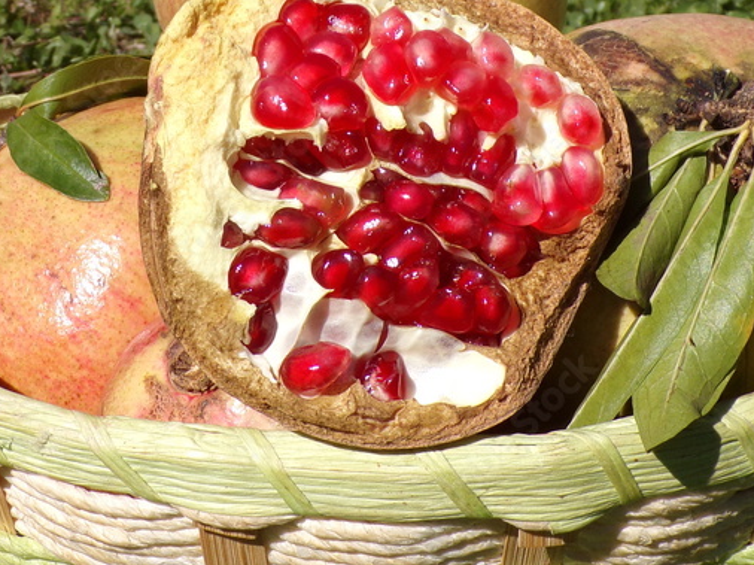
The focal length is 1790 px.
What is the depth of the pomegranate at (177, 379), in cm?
37.4
